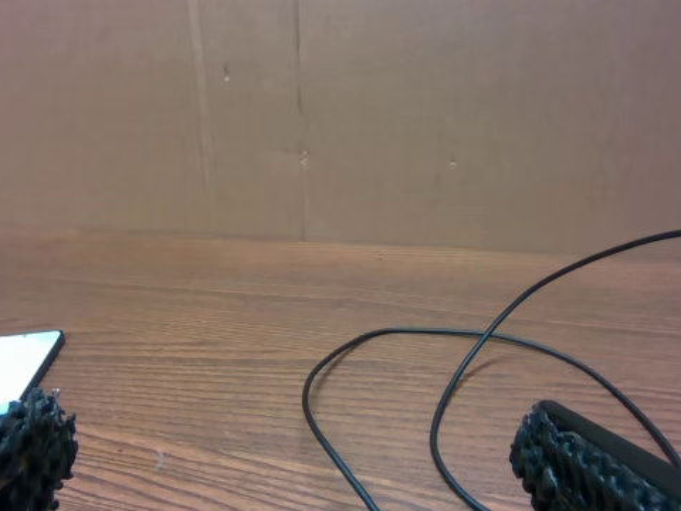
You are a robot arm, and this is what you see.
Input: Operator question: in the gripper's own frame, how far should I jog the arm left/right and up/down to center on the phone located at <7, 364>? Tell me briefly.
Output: You'd move 27.0 centimetres to the left and 19.1 centimetres down.
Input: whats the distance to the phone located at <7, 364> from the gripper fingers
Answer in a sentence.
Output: The phone located at <7, 364> is located 42.0 centimetres from the end effector's fingertips.
